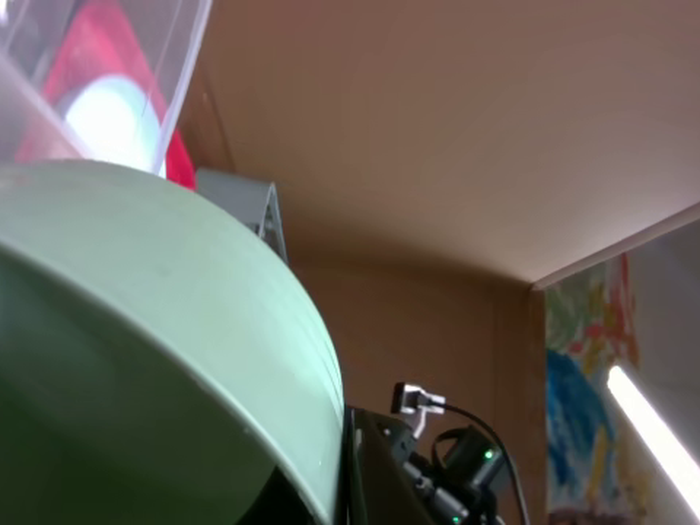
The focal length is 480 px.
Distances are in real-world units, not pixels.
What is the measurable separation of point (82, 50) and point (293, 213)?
70.6cm

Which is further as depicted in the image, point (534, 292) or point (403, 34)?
point (534, 292)

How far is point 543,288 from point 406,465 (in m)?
0.72

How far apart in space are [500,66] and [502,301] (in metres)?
0.76

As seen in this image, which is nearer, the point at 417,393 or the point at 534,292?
the point at 417,393

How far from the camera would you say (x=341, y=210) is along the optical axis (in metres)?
0.93

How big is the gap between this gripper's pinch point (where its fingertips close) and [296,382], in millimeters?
23

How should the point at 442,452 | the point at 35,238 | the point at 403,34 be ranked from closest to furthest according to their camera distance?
1. the point at 35,238
2. the point at 403,34
3. the point at 442,452

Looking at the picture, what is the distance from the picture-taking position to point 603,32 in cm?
46.4

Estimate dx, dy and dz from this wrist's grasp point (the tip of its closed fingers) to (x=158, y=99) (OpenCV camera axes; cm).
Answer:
(-10.1, -12.2, 15.8)

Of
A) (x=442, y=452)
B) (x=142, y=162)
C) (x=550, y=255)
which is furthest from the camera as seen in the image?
(x=550, y=255)

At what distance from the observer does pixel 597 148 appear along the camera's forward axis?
0.63 m

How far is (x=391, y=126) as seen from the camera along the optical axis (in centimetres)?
65.8

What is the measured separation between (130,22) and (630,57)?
18.64 inches

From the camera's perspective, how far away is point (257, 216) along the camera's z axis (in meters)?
0.60

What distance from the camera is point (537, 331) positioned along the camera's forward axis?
1.14m

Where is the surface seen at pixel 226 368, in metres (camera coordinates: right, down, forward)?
(-0.017, 0.015, 0.066)

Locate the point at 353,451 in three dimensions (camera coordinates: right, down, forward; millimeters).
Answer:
(1, 29, 73)

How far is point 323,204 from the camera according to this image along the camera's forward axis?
0.93 m

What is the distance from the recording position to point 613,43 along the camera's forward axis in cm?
47.3

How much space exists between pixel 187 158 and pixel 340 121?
0.23 metres

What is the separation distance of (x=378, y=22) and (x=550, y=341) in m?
0.92

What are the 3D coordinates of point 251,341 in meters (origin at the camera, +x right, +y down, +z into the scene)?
(-0.016, 0.013, 0.075)

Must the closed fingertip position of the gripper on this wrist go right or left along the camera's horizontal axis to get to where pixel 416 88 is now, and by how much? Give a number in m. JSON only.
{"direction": "right", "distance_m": 0.083}

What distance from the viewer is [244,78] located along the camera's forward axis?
23.85 inches

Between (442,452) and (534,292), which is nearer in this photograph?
(442,452)

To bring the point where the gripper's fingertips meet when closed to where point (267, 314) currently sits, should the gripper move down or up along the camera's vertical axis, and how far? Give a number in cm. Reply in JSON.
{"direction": "up", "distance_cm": 2.5}
